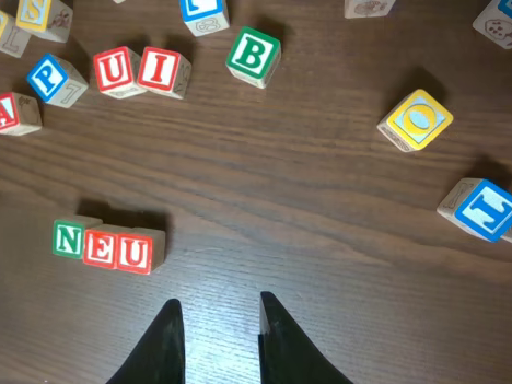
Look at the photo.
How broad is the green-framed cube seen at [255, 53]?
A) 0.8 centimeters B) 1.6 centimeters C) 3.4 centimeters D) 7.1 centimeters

C) 3.4 centimeters

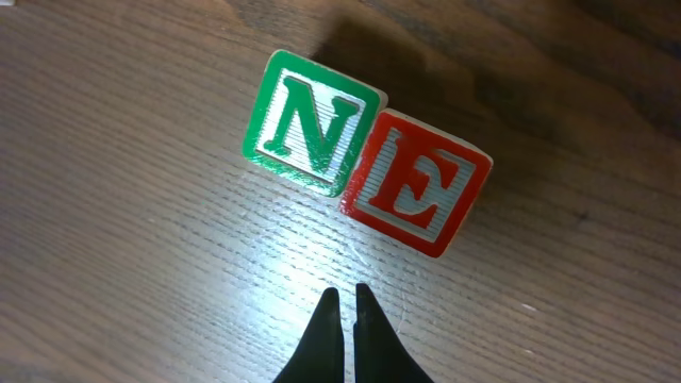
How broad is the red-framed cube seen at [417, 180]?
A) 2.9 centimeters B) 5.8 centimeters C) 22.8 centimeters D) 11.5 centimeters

A) 2.9 centimeters

